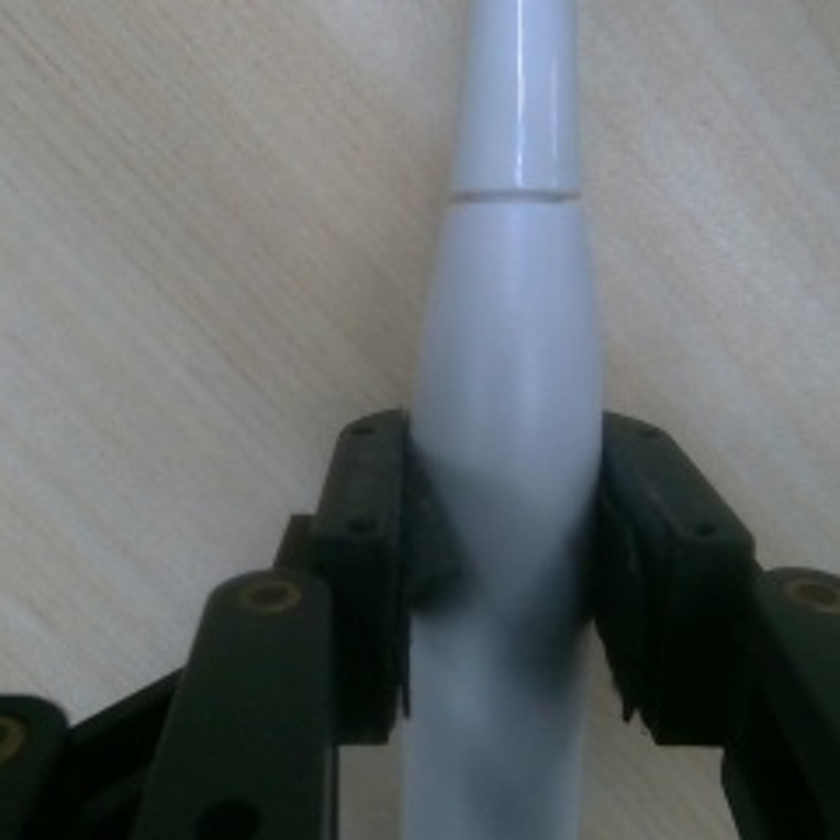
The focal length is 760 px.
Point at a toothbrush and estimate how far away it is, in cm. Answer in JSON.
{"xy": [505, 404], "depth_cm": 8.3}
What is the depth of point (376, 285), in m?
0.11
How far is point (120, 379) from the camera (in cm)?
11.8
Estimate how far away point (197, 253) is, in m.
0.11
